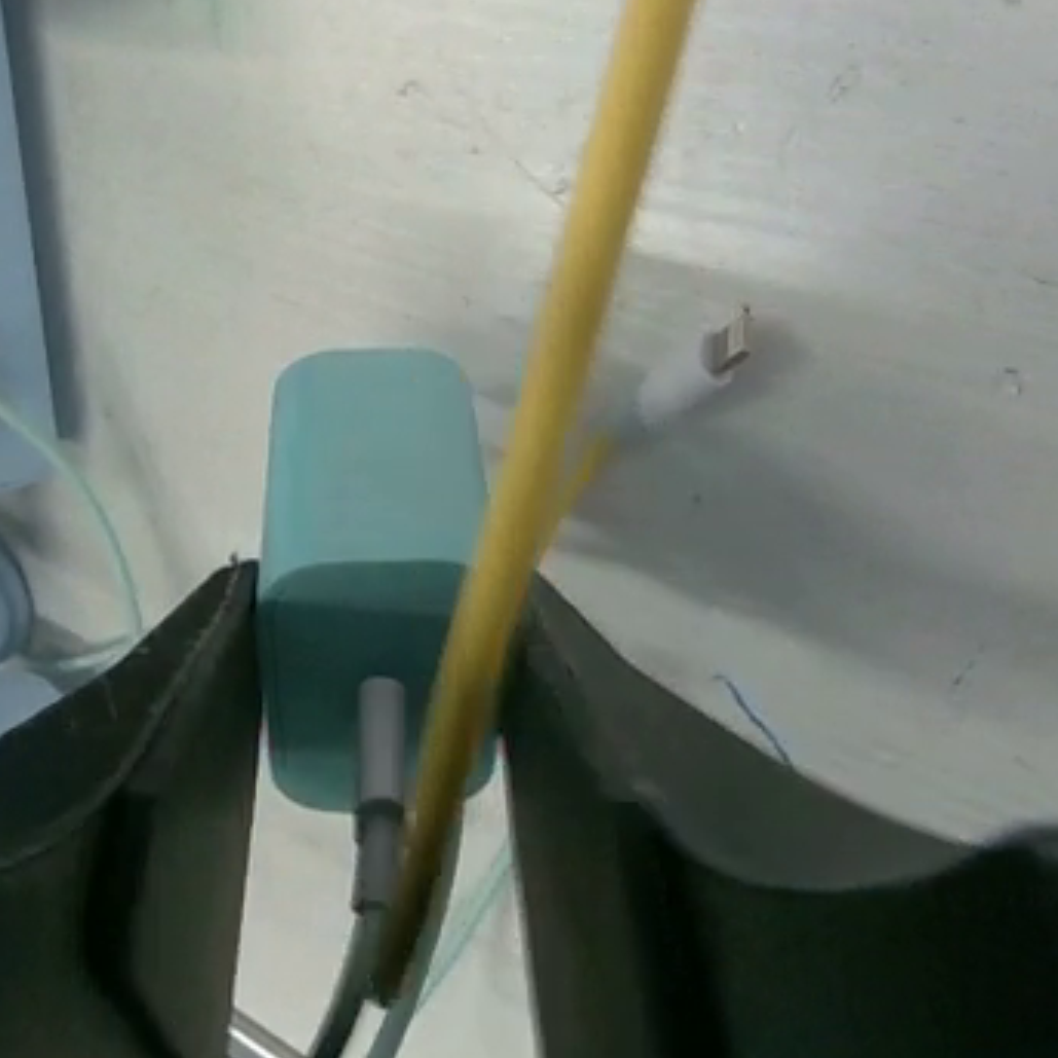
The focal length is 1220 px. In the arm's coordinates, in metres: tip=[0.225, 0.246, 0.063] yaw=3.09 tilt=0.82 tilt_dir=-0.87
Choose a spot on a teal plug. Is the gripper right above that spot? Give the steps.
Teal plug: at (368, 510)
Where the gripper would land: (380, 597)
Gap right in the picture ≈ 0.005 m
Gap up in the picture ≈ 0.015 m
Picture right, in the arm's axes = (cos(yaw), sin(yaw)) = (cos(3.09), sin(3.09)) = (-0.999, 0.052)
Picture up, in the arm's axes = (-sin(yaw), cos(yaw)) = (-0.052, -0.999)
Move = gap right × picture right + gap up × picture up = 0.005 × (-0.999, 0.052) + 0.015 × (-0.052, -0.999) = (-0.006, -0.015) m
Goal = tip + move = (0.225, 0.246) + (-0.006, -0.015) = (0.219, 0.231) m
Length of the move = √((-0.006)² + (-0.015)²) = 0.016 m
Lined up (within 0.02 m)? 0.016 < 0.02, so yes
